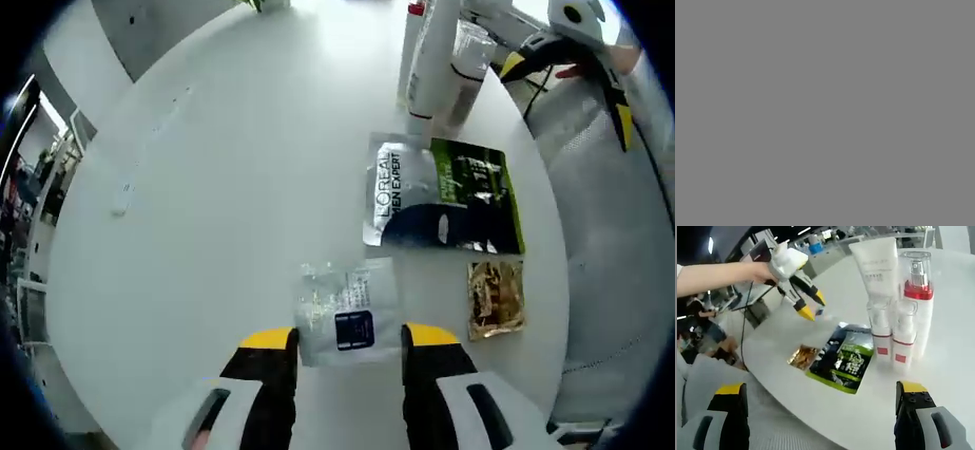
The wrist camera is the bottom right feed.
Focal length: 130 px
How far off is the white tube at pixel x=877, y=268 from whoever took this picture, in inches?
That's 5.2 inches.
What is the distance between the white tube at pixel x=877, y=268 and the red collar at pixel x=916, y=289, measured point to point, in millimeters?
roughly 54 millimeters
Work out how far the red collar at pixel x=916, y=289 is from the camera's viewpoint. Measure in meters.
The red collar at pixel x=916, y=289 sits about 0.112 meters away.
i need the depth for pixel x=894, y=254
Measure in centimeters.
Somewhere near 10.8 centimeters.
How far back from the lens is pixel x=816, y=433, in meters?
The camera is 0.165 meters from pixel x=816, y=433.
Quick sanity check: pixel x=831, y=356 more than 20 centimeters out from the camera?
yep
